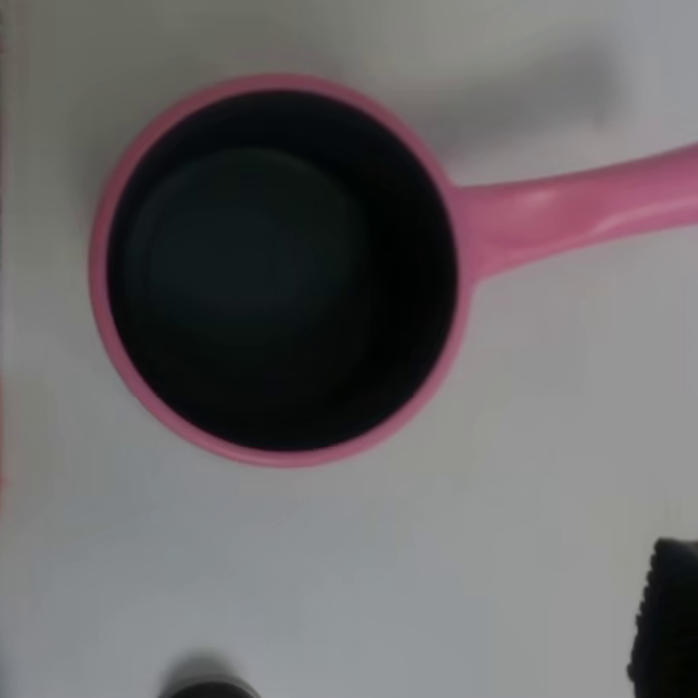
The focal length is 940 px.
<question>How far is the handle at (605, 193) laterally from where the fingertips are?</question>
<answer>Roughly 7.6 centimeters right.</answer>
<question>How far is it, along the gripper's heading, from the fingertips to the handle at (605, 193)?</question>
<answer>10.8 centimeters forward.</answer>
